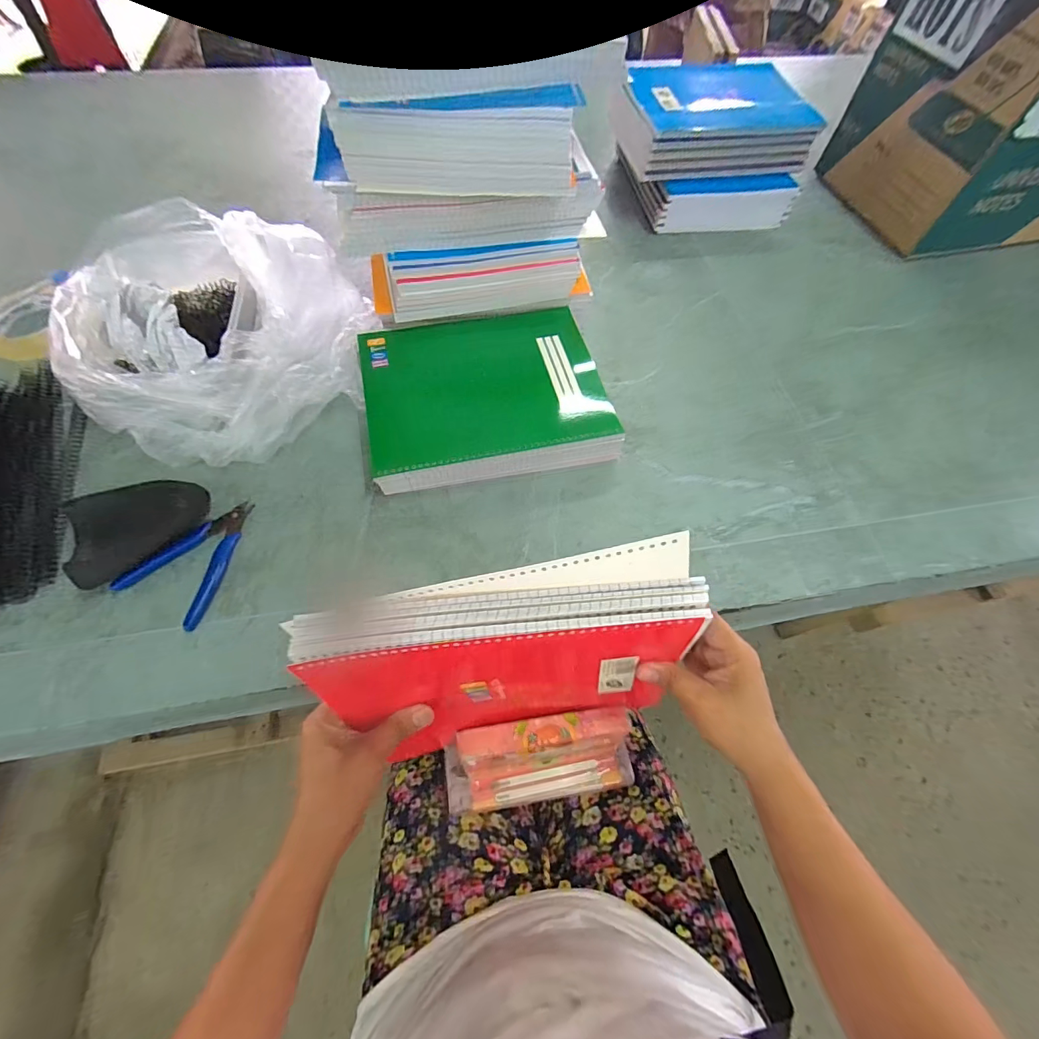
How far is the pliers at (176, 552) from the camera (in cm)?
40.6
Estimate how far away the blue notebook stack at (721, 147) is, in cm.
70.3
